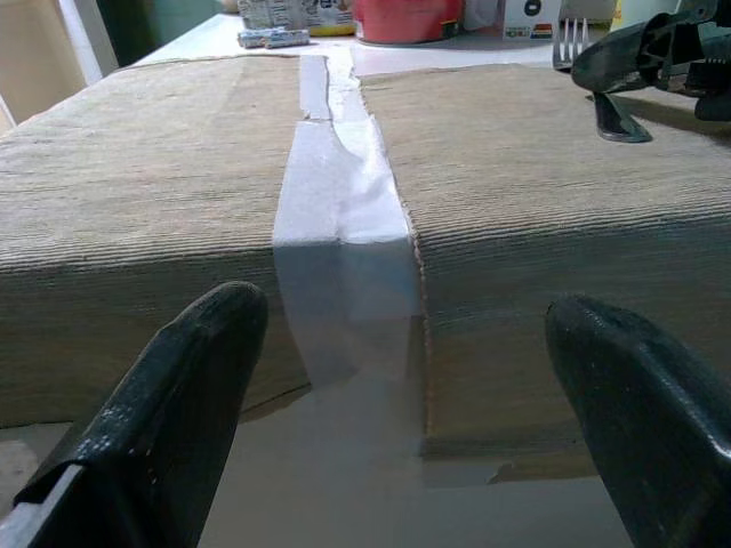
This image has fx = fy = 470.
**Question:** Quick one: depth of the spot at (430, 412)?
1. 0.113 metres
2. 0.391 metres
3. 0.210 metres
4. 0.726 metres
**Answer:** 3. 0.210 metres

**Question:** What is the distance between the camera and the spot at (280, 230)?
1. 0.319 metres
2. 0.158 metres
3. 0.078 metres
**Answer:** 2. 0.158 metres

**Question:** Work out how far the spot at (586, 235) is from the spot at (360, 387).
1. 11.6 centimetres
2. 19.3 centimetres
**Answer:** 1. 11.6 centimetres

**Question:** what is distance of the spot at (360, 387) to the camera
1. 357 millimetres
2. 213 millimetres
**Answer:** 2. 213 millimetres

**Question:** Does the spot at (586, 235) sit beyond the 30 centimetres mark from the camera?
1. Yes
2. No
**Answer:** 2. No

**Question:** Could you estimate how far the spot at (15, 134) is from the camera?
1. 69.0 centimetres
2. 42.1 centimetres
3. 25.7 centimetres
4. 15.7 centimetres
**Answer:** 3. 25.7 centimetres

